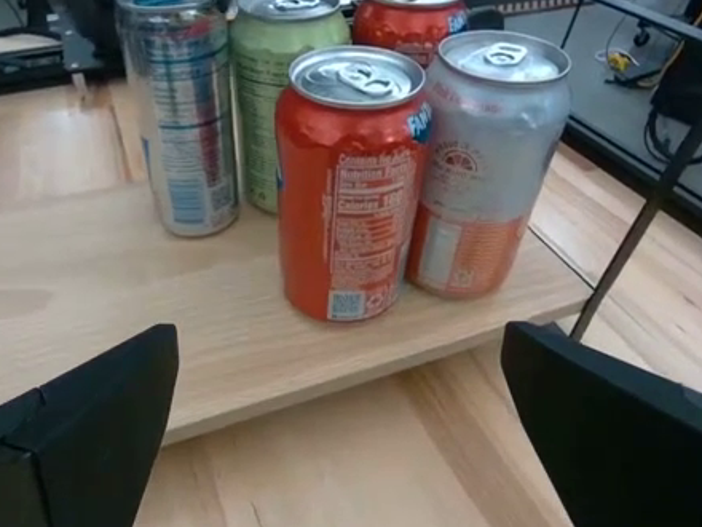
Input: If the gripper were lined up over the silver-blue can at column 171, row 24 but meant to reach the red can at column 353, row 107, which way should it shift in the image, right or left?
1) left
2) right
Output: 2)
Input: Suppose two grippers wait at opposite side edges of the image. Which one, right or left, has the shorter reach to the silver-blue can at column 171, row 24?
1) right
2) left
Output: 2)
